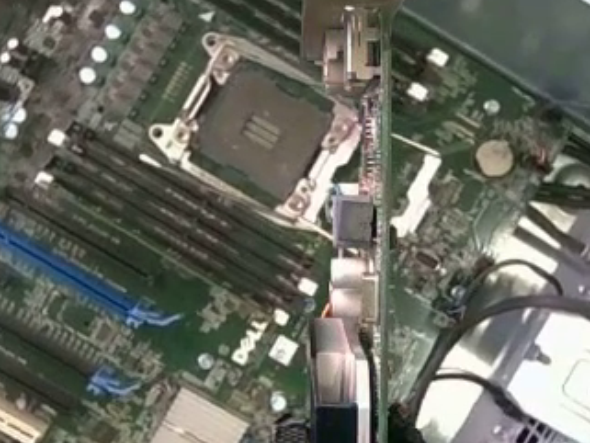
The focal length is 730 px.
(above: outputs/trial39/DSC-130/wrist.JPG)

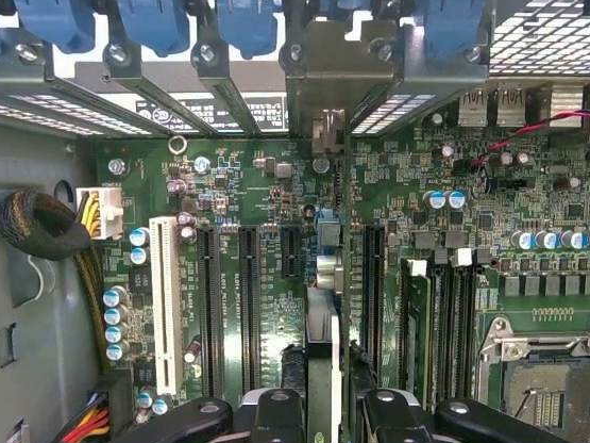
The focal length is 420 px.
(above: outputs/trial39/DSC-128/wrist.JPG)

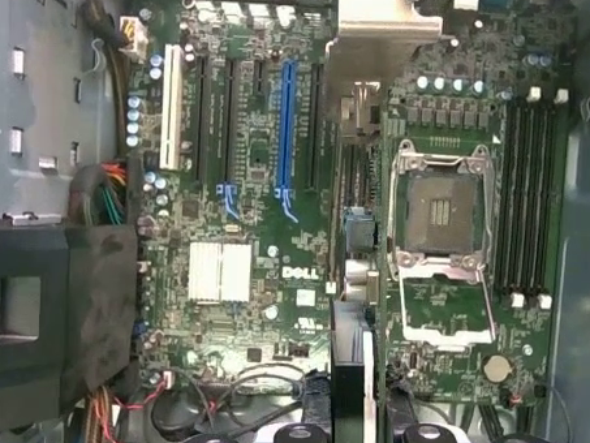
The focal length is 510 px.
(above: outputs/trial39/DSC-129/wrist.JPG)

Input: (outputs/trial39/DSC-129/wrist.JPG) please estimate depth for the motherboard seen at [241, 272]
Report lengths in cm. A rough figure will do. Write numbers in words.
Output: Thirty-seven centimetres.
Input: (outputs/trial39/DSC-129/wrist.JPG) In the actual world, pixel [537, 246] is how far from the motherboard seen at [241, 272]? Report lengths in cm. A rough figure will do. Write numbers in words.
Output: Twenty-two centimetres.
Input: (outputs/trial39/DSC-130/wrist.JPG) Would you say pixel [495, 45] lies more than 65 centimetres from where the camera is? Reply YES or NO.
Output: NO.
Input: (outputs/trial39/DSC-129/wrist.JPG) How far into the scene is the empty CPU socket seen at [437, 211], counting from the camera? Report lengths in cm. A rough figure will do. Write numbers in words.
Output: Thirty-seven centimetres.
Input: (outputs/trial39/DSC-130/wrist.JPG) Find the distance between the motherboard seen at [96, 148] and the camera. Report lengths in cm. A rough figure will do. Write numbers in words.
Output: Thirty-eight centimetres.
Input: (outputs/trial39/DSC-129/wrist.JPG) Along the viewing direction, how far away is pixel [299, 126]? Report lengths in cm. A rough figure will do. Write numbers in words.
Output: Thirty-seven centimetres.
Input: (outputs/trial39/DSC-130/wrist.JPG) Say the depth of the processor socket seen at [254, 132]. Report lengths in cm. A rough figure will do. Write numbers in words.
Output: Thirty-eight centimetres.
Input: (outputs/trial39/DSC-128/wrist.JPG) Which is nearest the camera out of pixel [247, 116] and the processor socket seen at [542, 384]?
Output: Pixel [247, 116].
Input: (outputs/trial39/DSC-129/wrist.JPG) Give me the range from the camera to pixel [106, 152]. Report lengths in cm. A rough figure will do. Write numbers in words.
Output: Thirty-six centimetres.
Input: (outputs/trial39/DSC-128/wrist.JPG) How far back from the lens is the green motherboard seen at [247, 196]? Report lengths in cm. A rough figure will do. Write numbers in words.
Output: Twenty-one centimetres.
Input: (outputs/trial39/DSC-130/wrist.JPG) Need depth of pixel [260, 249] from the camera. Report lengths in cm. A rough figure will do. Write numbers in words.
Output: Thirty-eight centimetres.
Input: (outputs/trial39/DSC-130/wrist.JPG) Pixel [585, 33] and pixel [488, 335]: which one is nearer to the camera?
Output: Pixel [585, 33].
